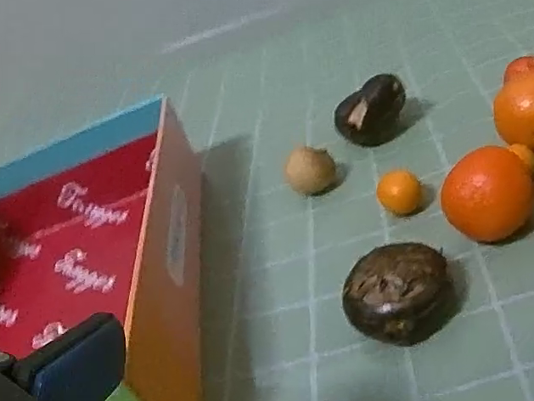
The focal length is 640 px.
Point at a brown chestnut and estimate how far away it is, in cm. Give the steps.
Position in the image: (366, 118)
Edges: (344, 137), (404, 89)
Apparent size = sqrt((404 - 344)^2 + (137 - 89)^2) = 77 px
Physical size ≈ 4.3 cm
Depth = focal length * physical size / apparent size = 640 * 4.3 / 77 = 35.7 cm
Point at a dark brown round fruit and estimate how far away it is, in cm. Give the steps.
Position in the image: (399, 290)
Edges: (342, 293), (452, 293)
Apparent size = 452 - 342 = 110 px
Physical size ≈ 4.2 cm
Depth = focal length * physical size / apparent size = 640 * 4.2 / 110 = 24.4 cm
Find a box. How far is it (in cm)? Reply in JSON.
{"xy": [87, 225], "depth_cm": 39.5}
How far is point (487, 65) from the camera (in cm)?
40.4
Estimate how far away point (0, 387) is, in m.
0.08
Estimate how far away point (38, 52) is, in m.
0.64
